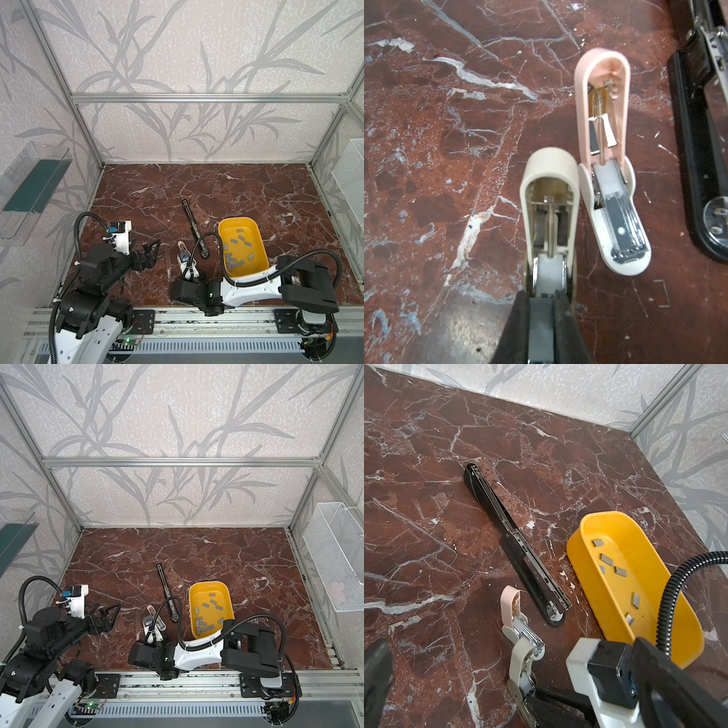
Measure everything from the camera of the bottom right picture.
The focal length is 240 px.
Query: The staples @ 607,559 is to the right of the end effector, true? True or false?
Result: True.
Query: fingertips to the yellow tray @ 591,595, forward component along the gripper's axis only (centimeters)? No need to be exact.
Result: I'd say 23 cm.
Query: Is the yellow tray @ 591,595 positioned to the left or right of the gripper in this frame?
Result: Right, as far as I can tell.
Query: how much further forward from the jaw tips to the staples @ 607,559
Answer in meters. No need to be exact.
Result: The staples @ 607,559: 0.32 m.
